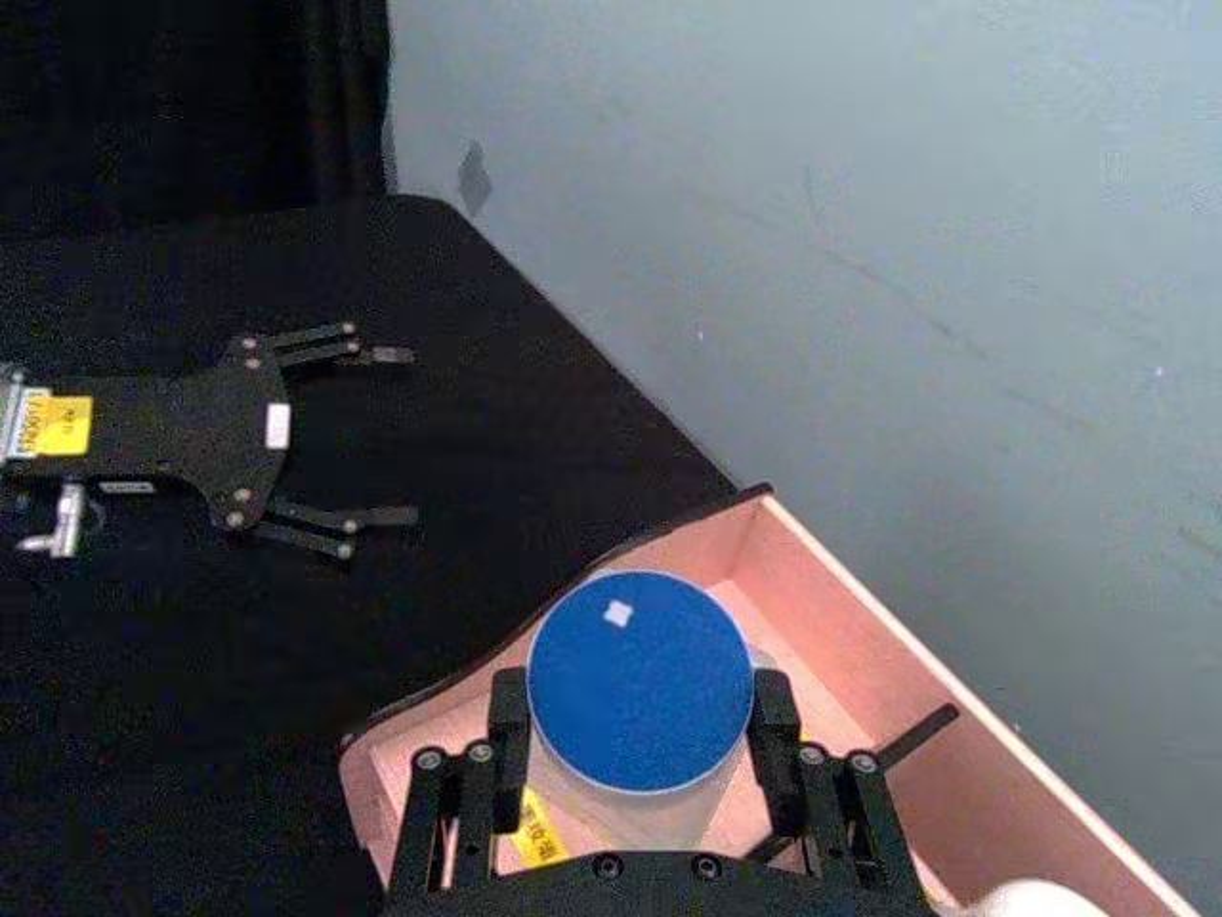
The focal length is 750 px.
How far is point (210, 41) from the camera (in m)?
0.69
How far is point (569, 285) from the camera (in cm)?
63.8
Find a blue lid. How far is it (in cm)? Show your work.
Pixel: (638, 679)
Endpoints: (527, 682), (751, 682)
Size in pixels = 751 - 527 = 224 px
Physical size ~ 4.6 cm
Depth = focal length * physical size / size in pixels = 750 * 4.6 / 224 = 15.4 cm
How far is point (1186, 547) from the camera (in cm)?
29.7
